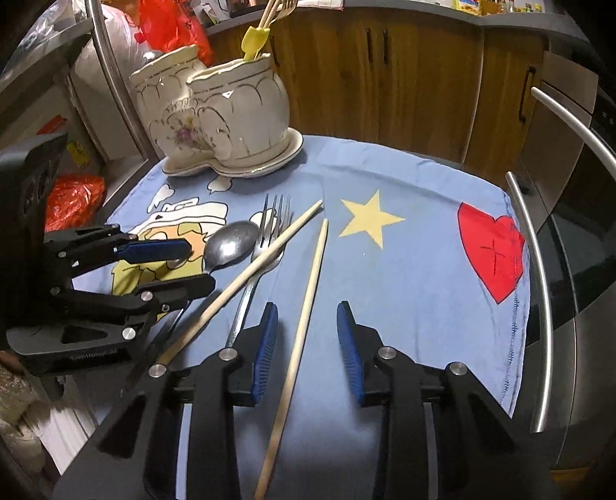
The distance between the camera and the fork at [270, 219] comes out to nineteen centimetres.
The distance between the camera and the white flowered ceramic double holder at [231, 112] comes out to sixteen centimetres.
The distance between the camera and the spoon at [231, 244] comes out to seventeen centimetres.
